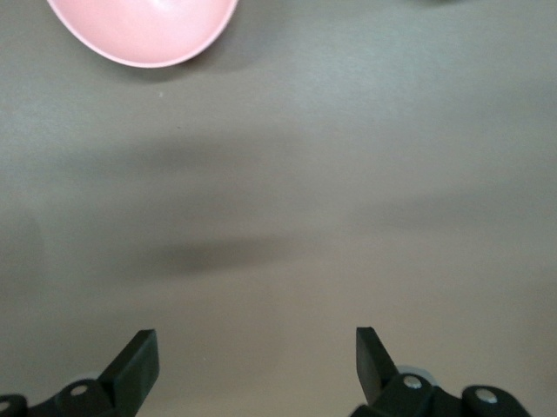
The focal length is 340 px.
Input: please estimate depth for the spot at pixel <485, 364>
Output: 38.7cm
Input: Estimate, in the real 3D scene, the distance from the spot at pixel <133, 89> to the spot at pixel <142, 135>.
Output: 4.0cm
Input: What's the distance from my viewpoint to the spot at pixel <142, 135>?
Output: 30.4cm
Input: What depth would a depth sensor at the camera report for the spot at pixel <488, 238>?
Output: 34.2cm
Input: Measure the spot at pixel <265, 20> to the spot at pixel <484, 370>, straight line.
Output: 44.2cm
